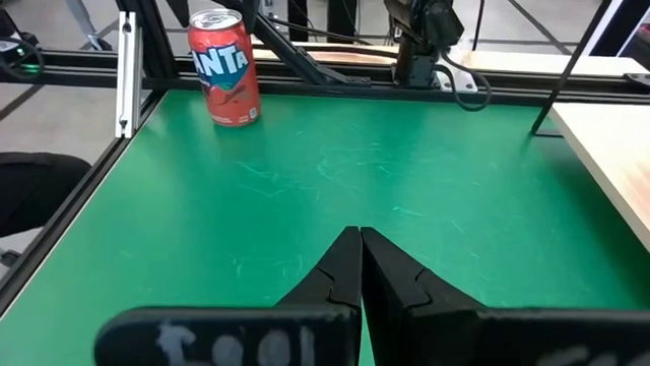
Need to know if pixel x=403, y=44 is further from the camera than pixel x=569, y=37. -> no
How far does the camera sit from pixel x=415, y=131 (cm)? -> It's roughly 41.2 centimetres from the lens.
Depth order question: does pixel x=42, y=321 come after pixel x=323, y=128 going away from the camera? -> no
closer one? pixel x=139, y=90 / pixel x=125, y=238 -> Pixel x=125, y=238.
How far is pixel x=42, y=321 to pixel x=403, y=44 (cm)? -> I'd say 46.7 centimetres.
